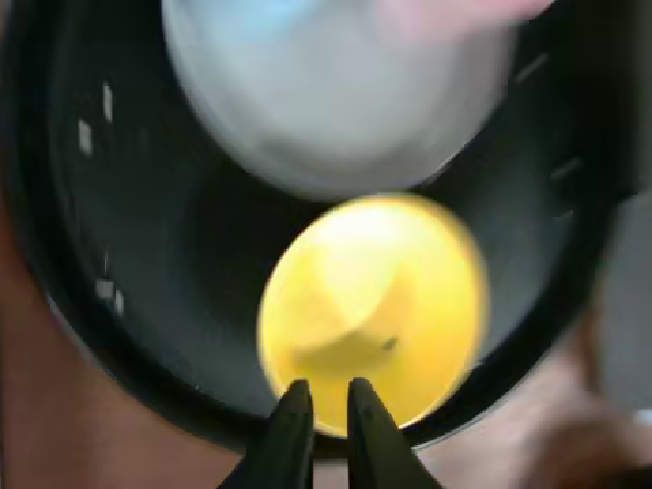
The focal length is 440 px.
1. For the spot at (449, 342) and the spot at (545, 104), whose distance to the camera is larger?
spot at (545, 104)
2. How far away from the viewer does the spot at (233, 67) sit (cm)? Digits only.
22.5
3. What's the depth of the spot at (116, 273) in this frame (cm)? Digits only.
22.0
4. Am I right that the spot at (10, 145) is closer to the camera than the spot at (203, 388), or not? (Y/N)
Y
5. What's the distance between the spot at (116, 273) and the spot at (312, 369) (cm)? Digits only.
11.8
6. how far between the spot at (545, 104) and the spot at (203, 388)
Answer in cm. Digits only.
27.6
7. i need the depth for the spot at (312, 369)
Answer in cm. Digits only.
25.6
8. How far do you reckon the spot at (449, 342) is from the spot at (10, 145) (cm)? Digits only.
23.2
